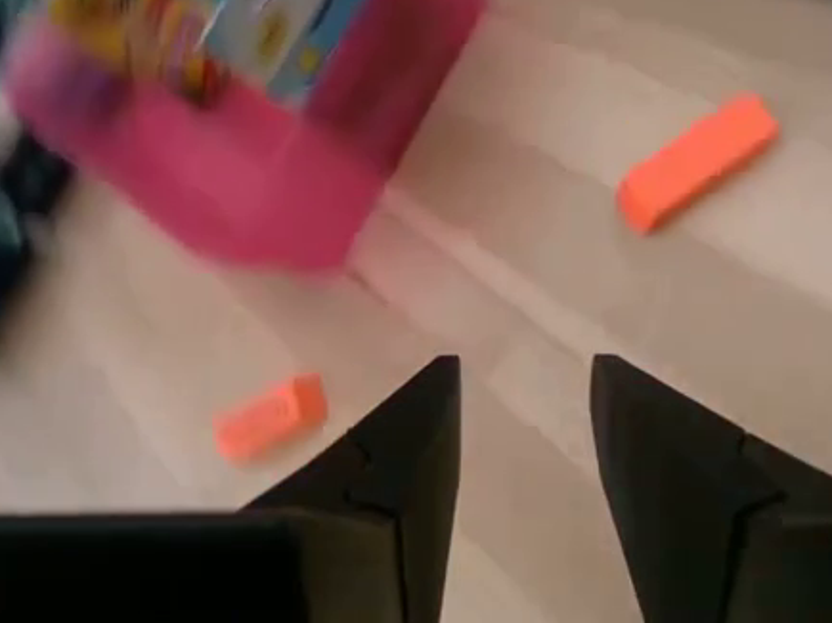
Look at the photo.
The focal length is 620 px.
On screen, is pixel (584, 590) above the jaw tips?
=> No.
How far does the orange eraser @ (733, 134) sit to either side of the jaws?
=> 7.9 centimeters right.
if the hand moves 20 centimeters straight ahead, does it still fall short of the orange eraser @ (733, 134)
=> No.
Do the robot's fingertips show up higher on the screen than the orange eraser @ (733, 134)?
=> No.
